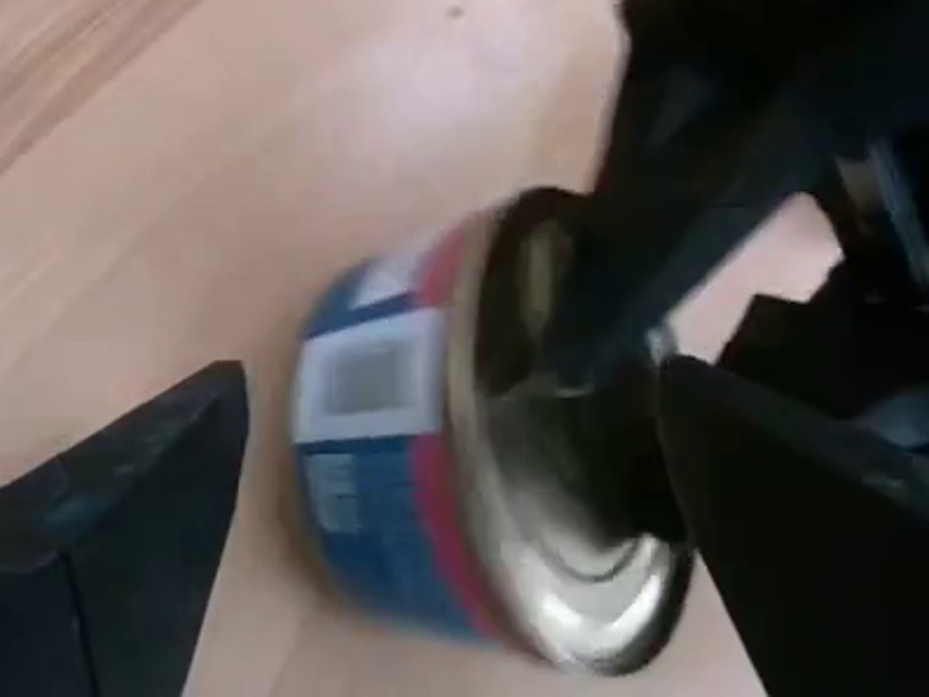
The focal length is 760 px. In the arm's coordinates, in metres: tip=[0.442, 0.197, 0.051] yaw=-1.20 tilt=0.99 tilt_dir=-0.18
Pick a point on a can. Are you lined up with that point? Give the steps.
Can: pixel (405, 429)
Where the gripper would land if lowered straight down: (264, 458)
Gap right in the image ≈ 0.010 m
Gap up in the image ≈ 0.001 m
Image right, in the arm's axes = (cos(yaw), sin(yaw)) = (cos(-1.20), sin(-1.20)) = (0.362, -0.932)
Image up, in the arm's axes = (-sin(yaw), cos(yaw)) = (0.932, 0.362)
Move = gap right * image right + gap up * image up = 0.010 * (0.362, -0.932) + 0.001 * (0.932, 0.362) = (0.005, -0.009) m
Goal = tip + move = (0.442, 0.197) + (0.005, -0.009) = (0.447, 0.188) m
Length of the move = sqrt(0.005^2 + (-0.009)^2) = 0.010 m
Lined up (within 0.02 m)? 0.010 < 0.02, so yes
